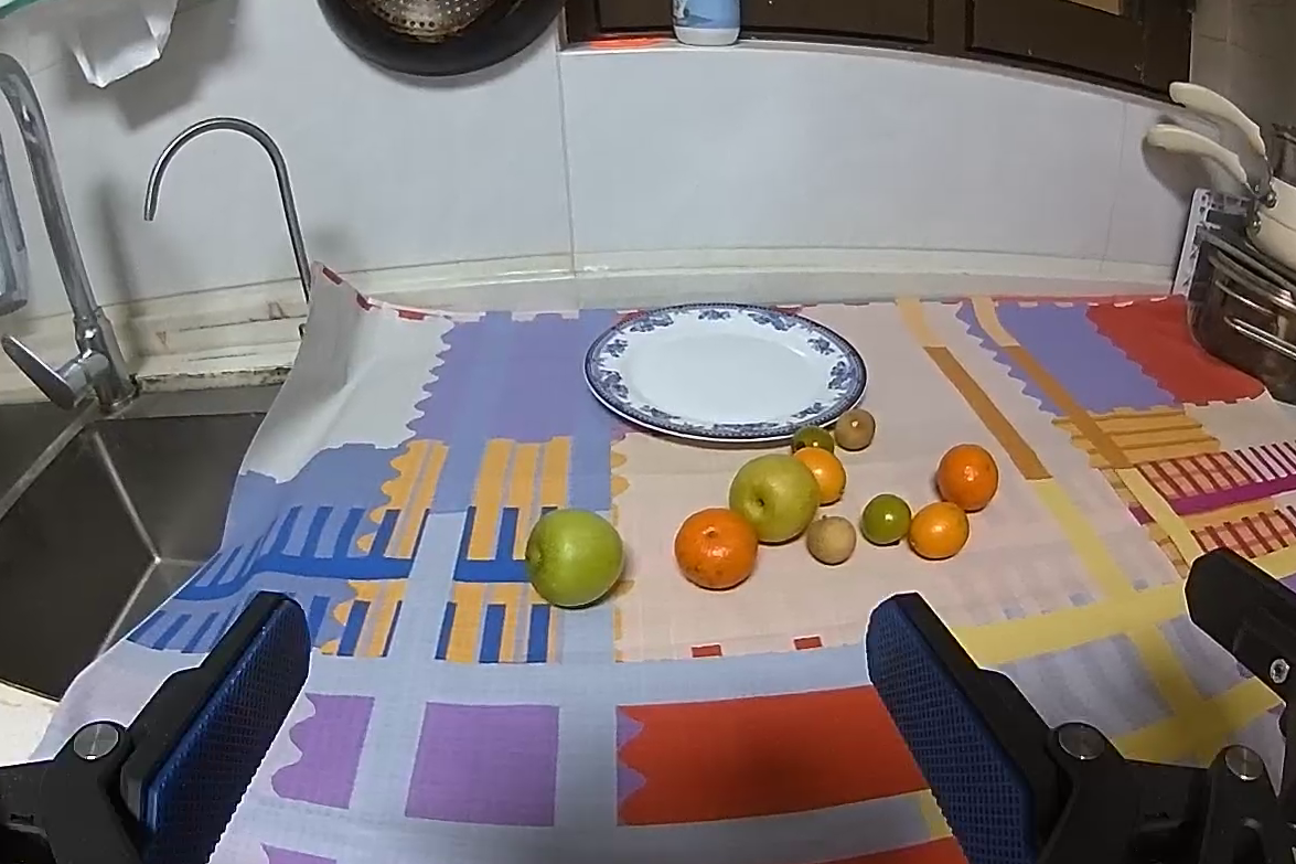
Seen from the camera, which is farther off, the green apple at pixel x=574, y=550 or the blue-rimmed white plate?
the blue-rimmed white plate

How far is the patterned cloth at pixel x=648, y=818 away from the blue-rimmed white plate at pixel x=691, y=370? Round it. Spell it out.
thirty-six centimetres

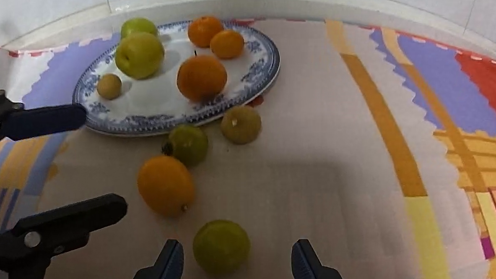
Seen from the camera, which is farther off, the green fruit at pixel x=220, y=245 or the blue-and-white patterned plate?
the blue-and-white patterned plate

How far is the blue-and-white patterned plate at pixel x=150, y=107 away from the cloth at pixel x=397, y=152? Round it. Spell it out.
twenty-one centimetres

